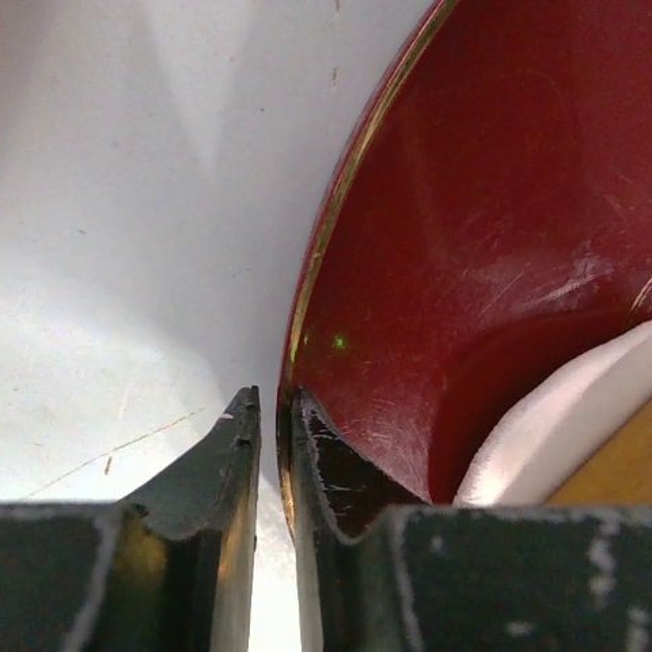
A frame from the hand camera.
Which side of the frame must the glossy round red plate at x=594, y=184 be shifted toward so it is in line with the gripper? left
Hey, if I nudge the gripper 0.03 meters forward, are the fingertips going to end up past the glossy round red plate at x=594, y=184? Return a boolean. false
